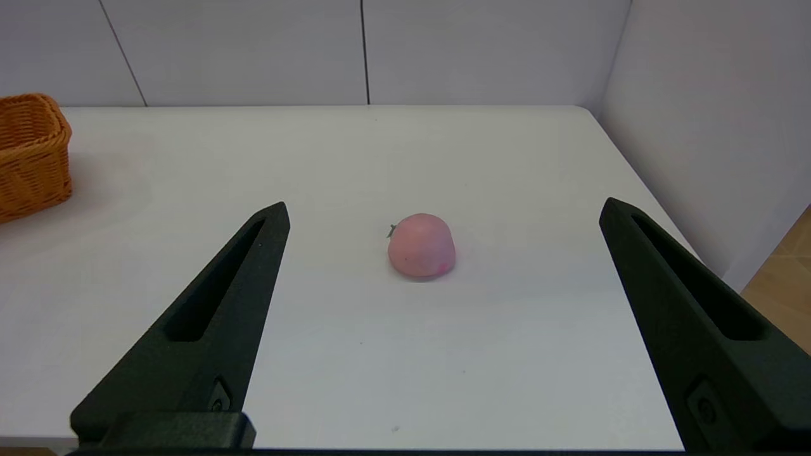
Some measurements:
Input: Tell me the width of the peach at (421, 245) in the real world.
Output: Roughly 0.058 metres
